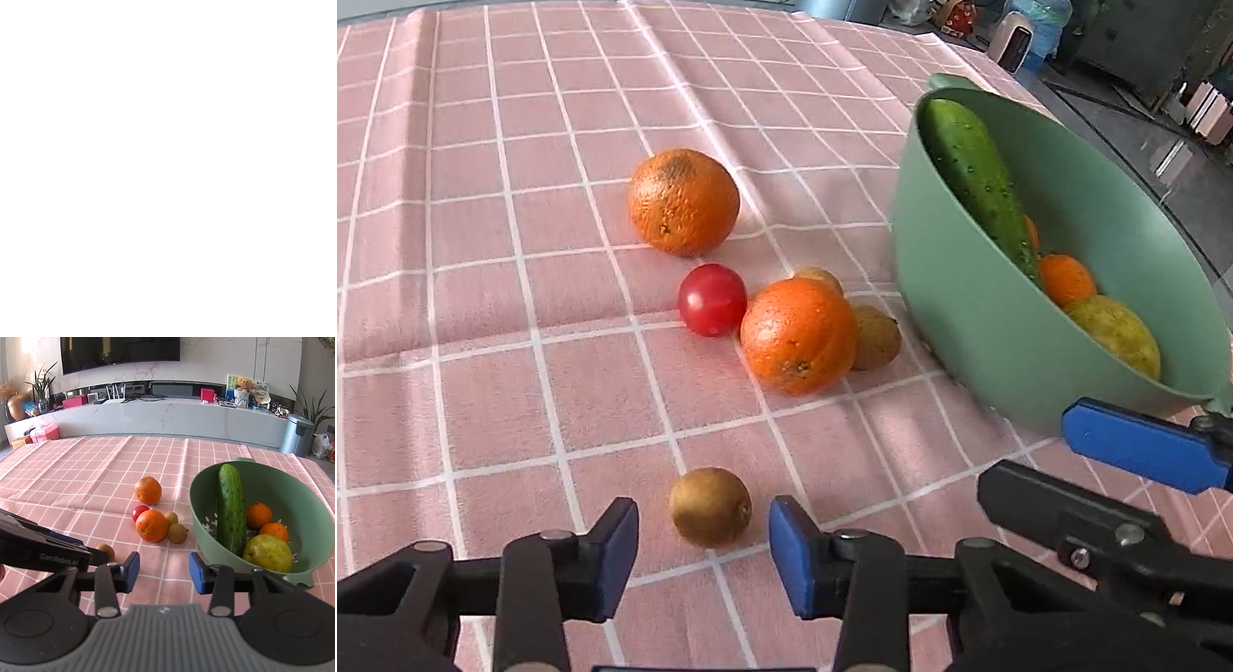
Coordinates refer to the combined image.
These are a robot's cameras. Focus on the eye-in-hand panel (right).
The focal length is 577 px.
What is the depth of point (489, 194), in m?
0.25
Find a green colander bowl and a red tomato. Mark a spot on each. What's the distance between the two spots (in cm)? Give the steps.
Green colander bowl: pixel (958, 289), depth ~ 19.8 cm
Red tomato: pixel (712, 299), depth ~ 21.6 cm
Difference in the image plane ~ 9.2 cm
Depth difference = 21.6 - 19.8 = 1.8 cm
Straight-line distance = sqrt(difference in the image plane**2 + depth difference**2) = sqrt(9.2**2 + 1.8**2) = 9.4 cm
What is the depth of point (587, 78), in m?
0.33
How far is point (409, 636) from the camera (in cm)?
6.3
